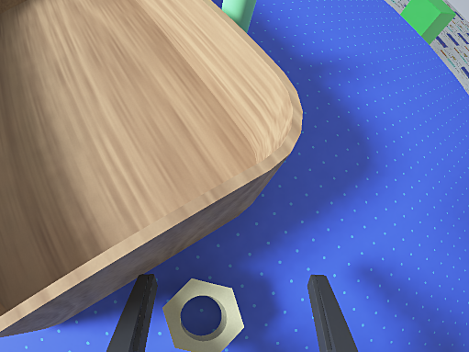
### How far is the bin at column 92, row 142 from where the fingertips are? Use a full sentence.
Right now, the bin is 4.3 inches from the gripper tips.

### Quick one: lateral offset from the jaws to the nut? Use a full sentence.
The side offset from the fingertips to the nut works out to 0.4 inches to the left.

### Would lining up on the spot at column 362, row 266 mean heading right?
yep

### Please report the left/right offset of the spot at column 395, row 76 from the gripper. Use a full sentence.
For the fingers to line up with the spot at column 395, row 76, the hand should shift 6.1 inches to the right.

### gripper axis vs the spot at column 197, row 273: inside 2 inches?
yep

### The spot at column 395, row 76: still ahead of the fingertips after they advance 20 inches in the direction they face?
nope

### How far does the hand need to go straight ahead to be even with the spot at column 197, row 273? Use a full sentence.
For the fingertips to be even with the spot at column 197, row 273, the arm must advance 0.5 inches.

